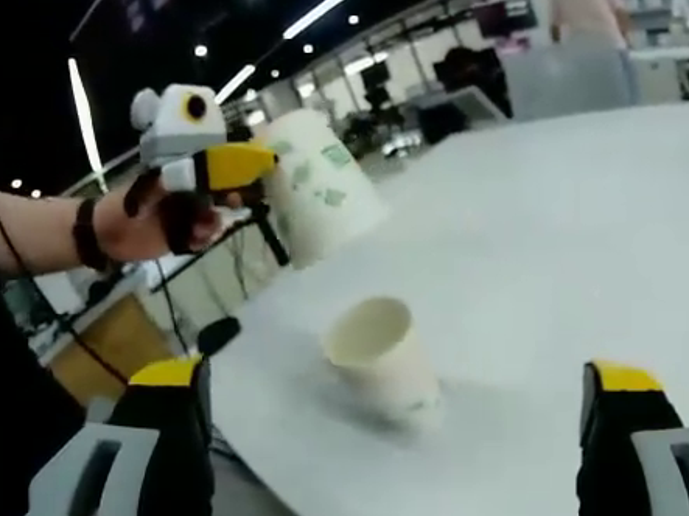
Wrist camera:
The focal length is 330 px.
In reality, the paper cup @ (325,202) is 54 millimetres wide.
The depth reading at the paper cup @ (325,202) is 174 millimetres.
